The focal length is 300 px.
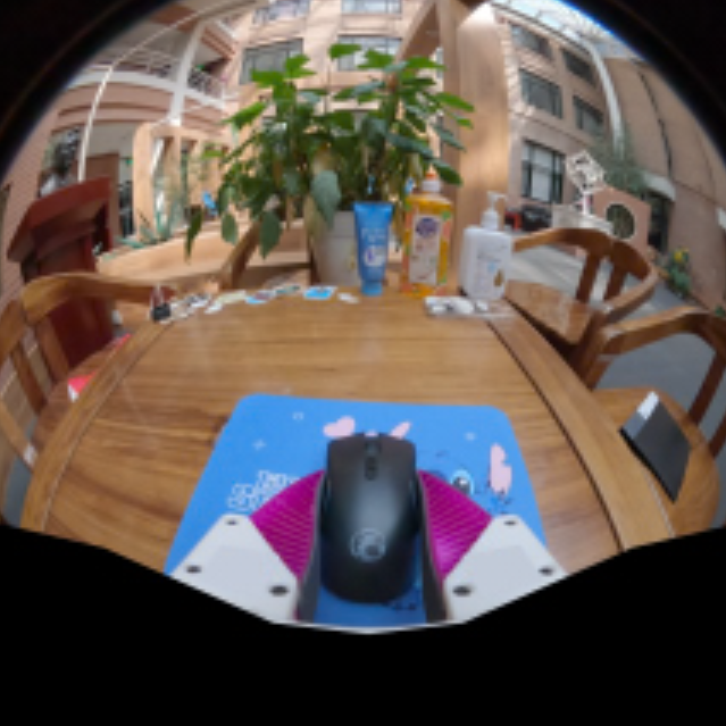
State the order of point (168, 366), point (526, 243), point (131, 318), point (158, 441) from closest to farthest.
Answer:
point (158, 441) < point (168, 366) < point (526, 243) < point (131, 318)

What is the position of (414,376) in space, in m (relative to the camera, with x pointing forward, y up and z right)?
(0.318, -0.015, 0.055)

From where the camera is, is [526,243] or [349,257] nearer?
[349,257]

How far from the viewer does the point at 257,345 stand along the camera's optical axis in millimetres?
368

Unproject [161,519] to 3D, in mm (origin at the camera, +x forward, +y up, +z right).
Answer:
(162, -119, -154)

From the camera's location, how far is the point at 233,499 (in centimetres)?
18.7

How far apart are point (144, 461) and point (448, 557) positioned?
260 mm

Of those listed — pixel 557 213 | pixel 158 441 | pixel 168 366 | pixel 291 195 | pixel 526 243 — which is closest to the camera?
pixel 158 441

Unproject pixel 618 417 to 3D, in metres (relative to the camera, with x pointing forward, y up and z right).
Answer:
(0.451, -0.118, 0.551)

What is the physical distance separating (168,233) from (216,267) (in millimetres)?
1460

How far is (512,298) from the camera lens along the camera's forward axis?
97.9cm

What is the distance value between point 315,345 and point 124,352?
315 mm

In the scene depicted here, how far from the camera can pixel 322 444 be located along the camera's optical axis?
23.7cm

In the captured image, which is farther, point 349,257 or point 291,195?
point 349,257

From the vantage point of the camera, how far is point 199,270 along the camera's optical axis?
5.027 ft

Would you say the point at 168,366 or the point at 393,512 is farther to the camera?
the point at 168,366

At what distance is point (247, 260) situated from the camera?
3.010 feet

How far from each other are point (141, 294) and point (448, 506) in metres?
0.88

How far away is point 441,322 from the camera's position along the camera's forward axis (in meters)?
0.43

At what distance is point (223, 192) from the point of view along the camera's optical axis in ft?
2.93

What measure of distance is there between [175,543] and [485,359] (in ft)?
1.22

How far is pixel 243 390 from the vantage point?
0.966 feet

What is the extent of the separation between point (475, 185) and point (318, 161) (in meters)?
0.98
